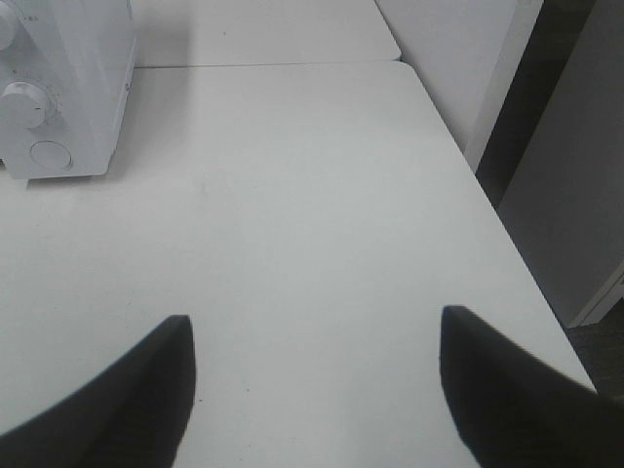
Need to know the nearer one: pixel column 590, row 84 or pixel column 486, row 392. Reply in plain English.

Closer: pixel column 486, row 392

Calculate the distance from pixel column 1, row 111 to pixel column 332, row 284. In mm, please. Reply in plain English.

Around 323mm, point to point.

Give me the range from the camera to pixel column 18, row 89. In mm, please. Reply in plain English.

Roughly 414mm from the viewpoint.

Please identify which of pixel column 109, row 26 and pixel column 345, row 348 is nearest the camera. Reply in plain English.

The closer one is pixel column 345, row 348.

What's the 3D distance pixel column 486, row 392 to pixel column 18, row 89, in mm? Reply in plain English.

About 446mm apart.

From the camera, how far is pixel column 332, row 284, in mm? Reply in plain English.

The depth is 441mm.

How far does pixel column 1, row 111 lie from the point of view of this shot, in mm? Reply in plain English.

The depth is 421mm.

